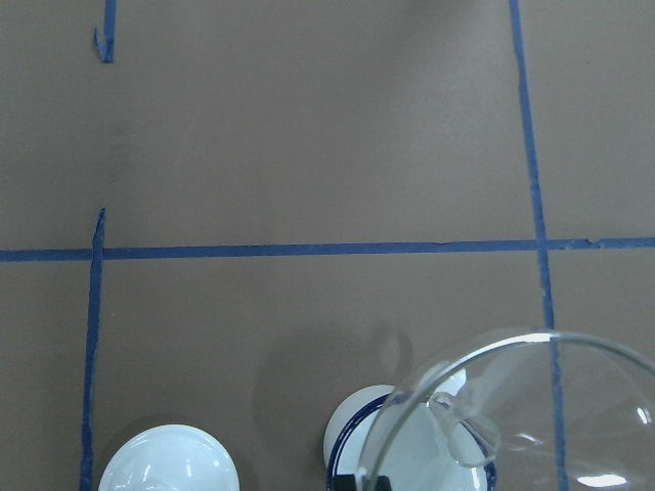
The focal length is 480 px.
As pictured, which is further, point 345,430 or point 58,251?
point 58,251

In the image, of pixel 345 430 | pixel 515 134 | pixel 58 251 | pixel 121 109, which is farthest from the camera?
pixel 515 134

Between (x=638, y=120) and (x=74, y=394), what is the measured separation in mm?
580

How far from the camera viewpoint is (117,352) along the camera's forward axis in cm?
39.2

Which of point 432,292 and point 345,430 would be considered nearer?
point 345,430

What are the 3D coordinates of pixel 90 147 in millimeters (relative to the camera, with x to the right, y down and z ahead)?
(-209, -89, 419)

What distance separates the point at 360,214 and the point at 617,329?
0.854ft

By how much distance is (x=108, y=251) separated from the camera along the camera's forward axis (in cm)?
40.5

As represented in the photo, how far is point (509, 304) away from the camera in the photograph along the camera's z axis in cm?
43.2

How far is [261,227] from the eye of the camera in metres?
0.42

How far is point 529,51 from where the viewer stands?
1.568 ft

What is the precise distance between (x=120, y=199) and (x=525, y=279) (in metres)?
0.37

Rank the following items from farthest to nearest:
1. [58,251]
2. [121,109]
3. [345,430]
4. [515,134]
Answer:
[515,134] → [121,109] → [58,251] → [345,430]

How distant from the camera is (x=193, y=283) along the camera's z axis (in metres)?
0.41

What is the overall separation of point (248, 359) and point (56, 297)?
0.17 m

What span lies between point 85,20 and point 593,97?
495 millimetres

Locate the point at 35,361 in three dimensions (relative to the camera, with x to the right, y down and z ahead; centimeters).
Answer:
(-23.8, 9.2, 38.5)

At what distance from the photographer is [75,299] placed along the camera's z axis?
0.40 meters

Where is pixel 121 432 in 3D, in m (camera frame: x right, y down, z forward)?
(-0.167, 0.148, 0.383)

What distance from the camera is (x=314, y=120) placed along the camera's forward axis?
44.3 centimetres

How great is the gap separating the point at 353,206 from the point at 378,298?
0.282 ft

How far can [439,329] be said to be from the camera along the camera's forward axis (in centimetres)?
42.1

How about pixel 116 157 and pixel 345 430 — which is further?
pixel 116 157
